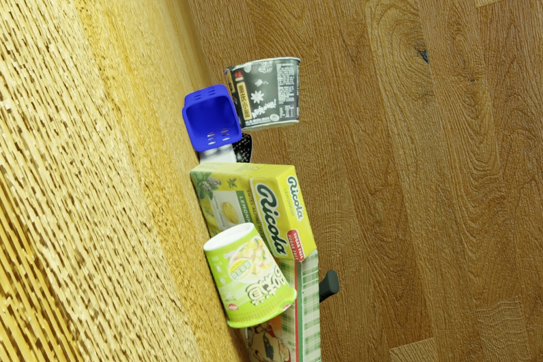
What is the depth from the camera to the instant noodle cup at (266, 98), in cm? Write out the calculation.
Opposite edges: (223, 72), (299, 72)
Physical size parallel to the image plane ~ 13.3 cm
Size in the image = 299 - 223 = 76 px
Focal length ~ 630 px
Distance = focal length * physical size / size in the image = 630 * 13.3 / 76 = 110.2 cm
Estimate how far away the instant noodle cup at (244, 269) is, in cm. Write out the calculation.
Opposite edges: (228, 228), (268, 320)
Physical size parallel to the image plane ~ 12.8 cm
Size in the image = sqrt((268 - 228)**2 + (320 - 228)**2) = 100 px
Distance = focal length * physical size / size in the image = 630 * 12.8 / 100 = 80.6 cm
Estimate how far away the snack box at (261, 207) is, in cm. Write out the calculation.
Opposite edges: (190, 171), (315, 249)
Physical size parallel to the image plane ~ 19.6 cm
Size in the image = sqrt((315 - 190)**2 + (249 - 171)**2) = 147 px
Distance = focal length * physical size / size in the image = 630 * 19.6 / 147 = 84.0 cm
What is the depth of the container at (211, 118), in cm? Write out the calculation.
Opposite edges: (201, 89), (220, 146)
Physical size parallel to the image plane ~ 10.4 cm
Size in the image = sqrt((220 - 201)**2 + (146 - 89)**2) = 60 px
Distance = focal length * physical size / size in the image = 630 * 10.4 / 60 = 109.2 cm
